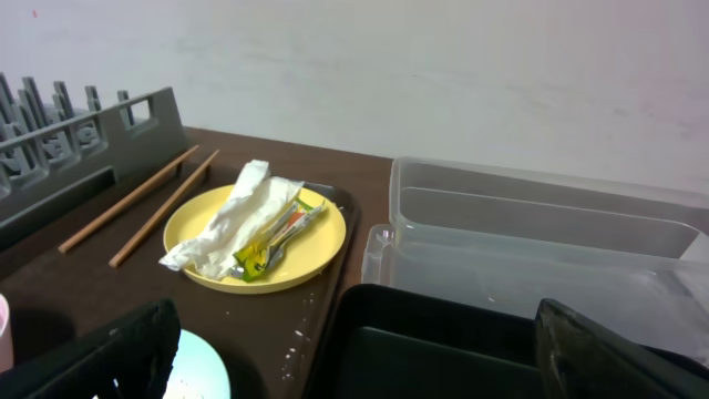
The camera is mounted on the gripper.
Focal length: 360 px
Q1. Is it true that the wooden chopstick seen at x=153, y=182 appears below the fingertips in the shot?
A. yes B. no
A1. B

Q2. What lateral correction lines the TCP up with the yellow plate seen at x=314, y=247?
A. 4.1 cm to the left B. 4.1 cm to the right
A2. A

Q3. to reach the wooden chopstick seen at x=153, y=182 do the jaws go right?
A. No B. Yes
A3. A

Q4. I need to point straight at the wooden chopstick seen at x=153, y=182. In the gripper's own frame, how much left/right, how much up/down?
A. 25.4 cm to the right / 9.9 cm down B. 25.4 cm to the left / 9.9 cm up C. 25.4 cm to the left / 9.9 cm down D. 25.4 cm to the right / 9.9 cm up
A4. C

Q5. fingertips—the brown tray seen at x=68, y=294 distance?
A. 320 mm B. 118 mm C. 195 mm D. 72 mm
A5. A

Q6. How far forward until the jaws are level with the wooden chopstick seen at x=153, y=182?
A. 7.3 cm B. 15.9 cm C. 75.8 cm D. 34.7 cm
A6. D

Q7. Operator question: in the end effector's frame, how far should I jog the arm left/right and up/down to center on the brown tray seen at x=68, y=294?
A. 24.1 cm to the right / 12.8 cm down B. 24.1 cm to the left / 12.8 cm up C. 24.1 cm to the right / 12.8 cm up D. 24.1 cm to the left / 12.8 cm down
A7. D

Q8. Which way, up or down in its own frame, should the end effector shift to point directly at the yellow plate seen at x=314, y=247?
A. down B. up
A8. A

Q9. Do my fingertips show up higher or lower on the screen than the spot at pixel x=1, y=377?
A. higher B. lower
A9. A

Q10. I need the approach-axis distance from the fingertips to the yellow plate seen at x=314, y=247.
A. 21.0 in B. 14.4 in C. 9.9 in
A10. C

